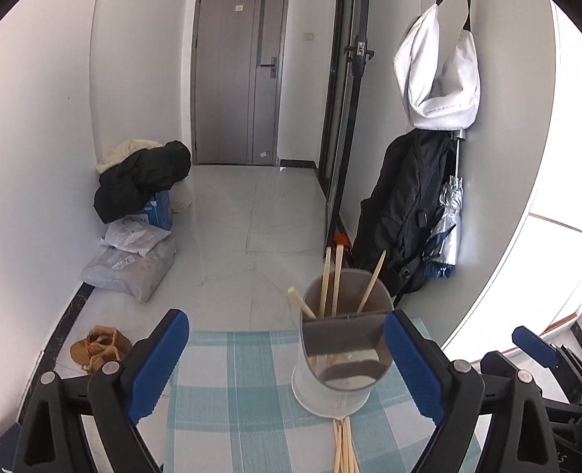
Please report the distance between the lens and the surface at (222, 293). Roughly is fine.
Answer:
1.04 m
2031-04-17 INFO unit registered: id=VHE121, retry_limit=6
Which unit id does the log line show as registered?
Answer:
VHE121
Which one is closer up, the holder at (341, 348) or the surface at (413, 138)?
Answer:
The holder at (341, 348)
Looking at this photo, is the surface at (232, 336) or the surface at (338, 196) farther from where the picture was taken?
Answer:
The surface at (338, 196)
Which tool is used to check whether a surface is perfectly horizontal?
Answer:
A spirit level
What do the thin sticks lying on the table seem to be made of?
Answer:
Wood
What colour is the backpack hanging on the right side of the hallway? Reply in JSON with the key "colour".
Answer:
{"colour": "black"}
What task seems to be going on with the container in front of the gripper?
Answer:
Handling sticks and a utensil holder
